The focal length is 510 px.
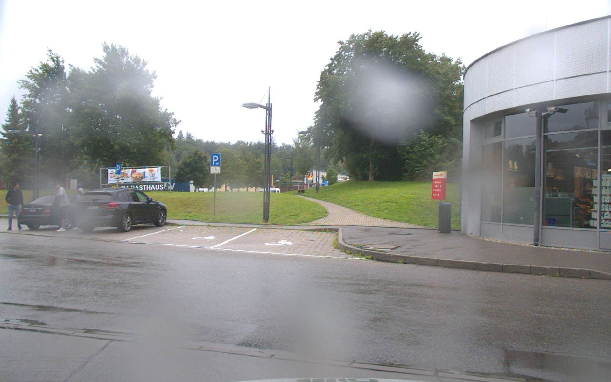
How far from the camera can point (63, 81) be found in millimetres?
53005

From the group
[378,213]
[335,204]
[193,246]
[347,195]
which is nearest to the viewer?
[193,246]

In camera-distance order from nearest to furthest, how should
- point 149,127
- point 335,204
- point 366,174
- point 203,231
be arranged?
point 203,231, point 335,204, point 366,174, point 149,127

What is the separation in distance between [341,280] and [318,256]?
3.43 metres

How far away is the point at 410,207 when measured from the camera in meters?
27.7

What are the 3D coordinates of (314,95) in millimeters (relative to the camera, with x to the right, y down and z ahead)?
(361, -7409, 42988)

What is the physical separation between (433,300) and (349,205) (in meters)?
23.7

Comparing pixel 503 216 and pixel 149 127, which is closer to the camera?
pixel 503 216

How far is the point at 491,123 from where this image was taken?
16474 mm

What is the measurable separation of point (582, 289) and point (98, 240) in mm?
14368

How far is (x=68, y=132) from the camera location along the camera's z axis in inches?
2256

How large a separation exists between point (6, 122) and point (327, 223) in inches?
1486

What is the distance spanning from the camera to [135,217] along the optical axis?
20.6 meters

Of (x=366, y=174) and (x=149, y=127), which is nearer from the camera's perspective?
(x=366, y=174)

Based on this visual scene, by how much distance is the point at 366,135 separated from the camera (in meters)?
46.7

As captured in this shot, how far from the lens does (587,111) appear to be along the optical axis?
14707 mm

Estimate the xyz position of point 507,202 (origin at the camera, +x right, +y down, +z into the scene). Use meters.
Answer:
(5.94, 0.41, 15.51)

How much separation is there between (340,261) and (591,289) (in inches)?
197

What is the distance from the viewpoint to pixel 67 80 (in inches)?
2119

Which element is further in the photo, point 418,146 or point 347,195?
point 418,146

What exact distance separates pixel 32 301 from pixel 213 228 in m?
14.0

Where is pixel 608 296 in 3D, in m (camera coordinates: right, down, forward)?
(4.55, 1.58, 7.84)

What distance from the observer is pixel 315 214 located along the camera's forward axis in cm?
2500
